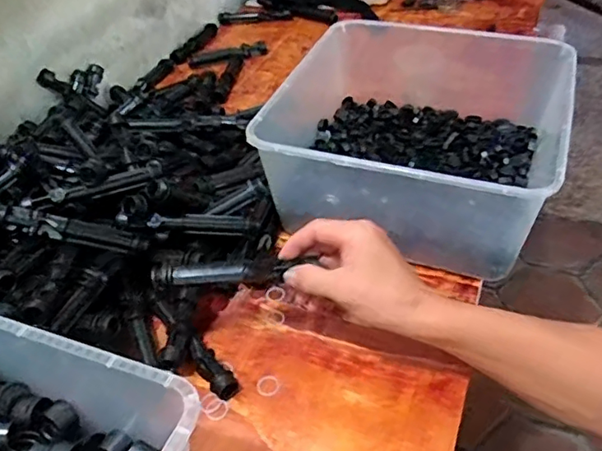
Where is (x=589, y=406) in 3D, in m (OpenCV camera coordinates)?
(0.221, 0.139, 0.412)

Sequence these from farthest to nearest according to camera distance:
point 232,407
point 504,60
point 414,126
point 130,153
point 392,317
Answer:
point 504,60 → point 414,126 → point 130,153 → point 232,407 → point 392,317

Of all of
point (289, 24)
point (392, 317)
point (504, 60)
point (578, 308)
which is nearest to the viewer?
point (392, 317)

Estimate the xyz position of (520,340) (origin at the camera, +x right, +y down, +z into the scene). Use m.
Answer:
(0.173, 0.090, 0.422)

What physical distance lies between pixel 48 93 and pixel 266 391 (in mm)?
513

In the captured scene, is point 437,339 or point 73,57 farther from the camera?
point 73,57

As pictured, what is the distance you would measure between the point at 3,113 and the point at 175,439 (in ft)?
1.800

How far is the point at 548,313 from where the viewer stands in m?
1.407

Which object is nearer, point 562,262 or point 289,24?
point 289,24

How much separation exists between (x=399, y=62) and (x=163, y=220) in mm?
445

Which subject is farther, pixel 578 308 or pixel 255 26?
pixel 578 308

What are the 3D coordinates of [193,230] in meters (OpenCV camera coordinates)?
(-0.111, 0.005, 0.558)

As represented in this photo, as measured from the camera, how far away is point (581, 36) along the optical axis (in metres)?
2.353

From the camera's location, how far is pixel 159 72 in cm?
94.6

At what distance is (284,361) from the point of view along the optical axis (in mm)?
505

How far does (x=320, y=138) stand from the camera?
2.279 ft

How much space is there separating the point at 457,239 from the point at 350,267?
14.7cm

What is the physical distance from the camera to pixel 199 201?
1.932 ft

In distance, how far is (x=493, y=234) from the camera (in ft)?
1.653

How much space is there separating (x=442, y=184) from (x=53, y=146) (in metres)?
0.451

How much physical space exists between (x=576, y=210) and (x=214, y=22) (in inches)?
44.30

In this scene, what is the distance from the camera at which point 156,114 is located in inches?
30.54

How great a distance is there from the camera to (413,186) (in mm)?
494
